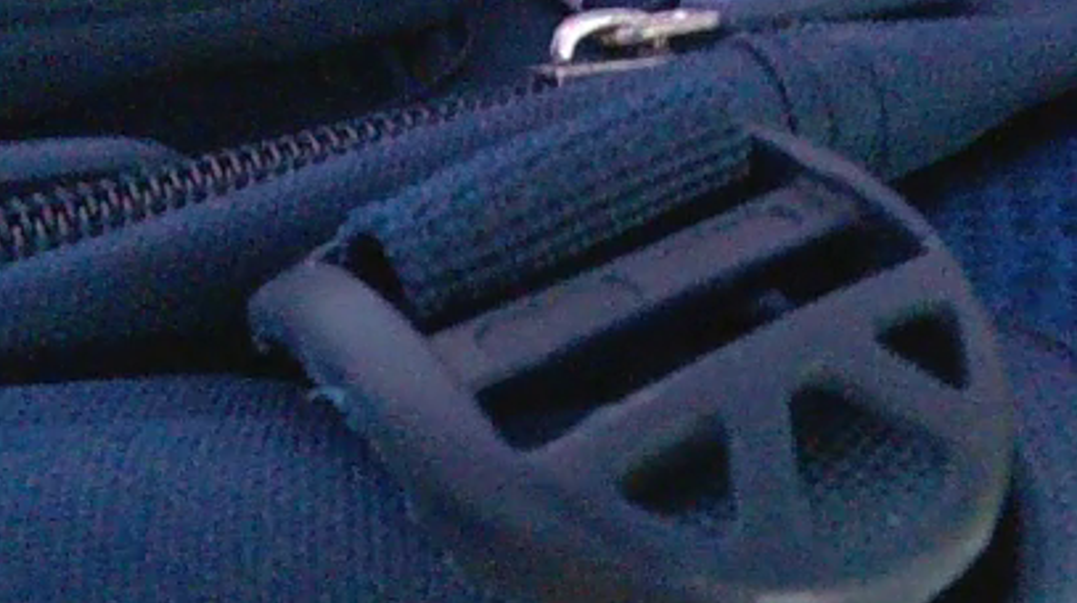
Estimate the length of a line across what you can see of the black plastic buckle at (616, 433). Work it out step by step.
Physical size ≈ 3.3 cm
Edges: (408, 491), (990, 331)
Size in the image = √((990 - 408)² + (491 - 331)²) = 604 px
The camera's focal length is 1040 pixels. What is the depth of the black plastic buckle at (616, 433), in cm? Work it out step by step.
Depth = focal length × physical size / size in the image = 1040 × 3.3 / 604 = 5.7 cm
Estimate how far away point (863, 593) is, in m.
0.052
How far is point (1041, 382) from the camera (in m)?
0.062
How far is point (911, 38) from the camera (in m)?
0.082
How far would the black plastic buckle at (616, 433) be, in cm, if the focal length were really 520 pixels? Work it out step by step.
Depth = focal length × physical size / size in the image = 520 × 3.3 / 604 = 2.8 cm
